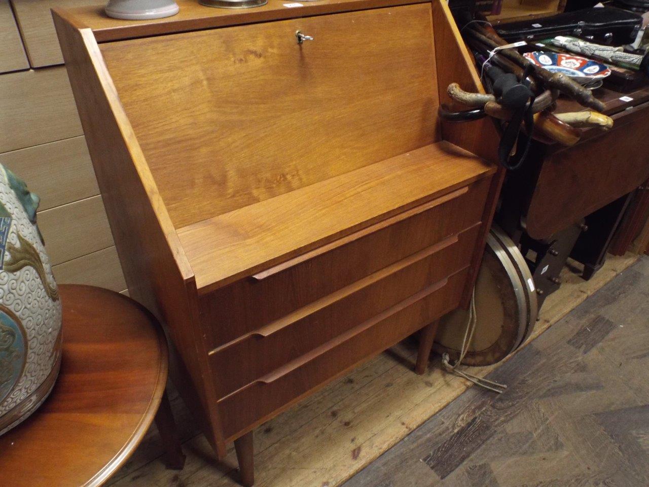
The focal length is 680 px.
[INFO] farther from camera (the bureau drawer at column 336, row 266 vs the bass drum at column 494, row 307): bass drum
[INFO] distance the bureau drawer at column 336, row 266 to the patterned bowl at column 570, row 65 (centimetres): 99.7
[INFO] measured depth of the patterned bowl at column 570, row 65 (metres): 2.006
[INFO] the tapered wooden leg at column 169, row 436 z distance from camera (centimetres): 188.7
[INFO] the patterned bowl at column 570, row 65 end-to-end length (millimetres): 263
